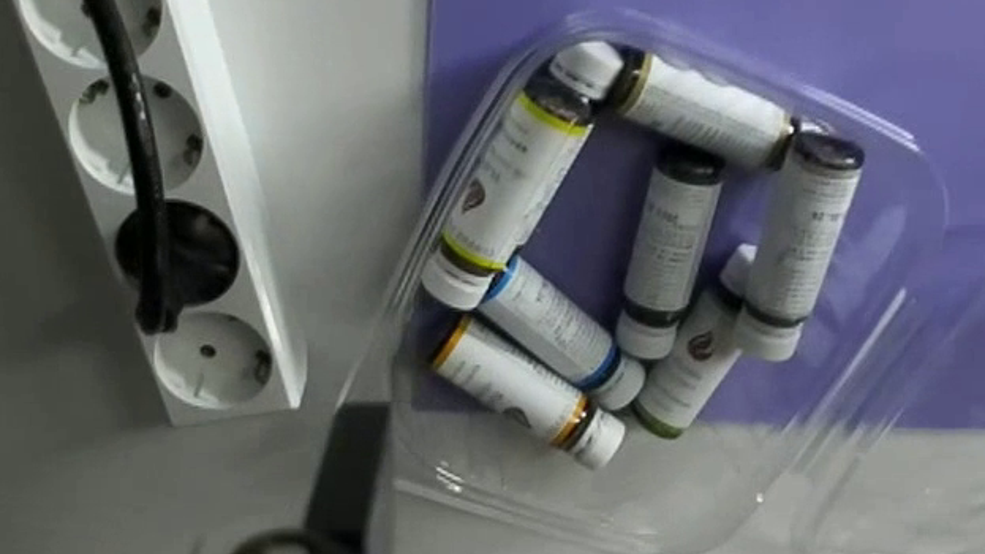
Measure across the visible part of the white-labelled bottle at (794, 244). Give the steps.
True span: about 8.0 cm
Edge pixels: (758, 355), (832, 134)
Apparent span = sqrt((832 - 758)^2 + (355 - 134)^2) = 233 px
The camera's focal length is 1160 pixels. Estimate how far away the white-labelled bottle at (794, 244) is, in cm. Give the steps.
Depth = focal length * true span / apparent span = 1160 * 8.0 / 233 = 39.8 cm
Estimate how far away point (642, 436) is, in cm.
47.6
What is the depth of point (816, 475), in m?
0.492
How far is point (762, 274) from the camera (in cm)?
39.5
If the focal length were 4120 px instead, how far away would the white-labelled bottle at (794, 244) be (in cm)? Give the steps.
Depth = focal length * true span / apparent span = 4120 * 8.0 / 233 = 141.5 cm
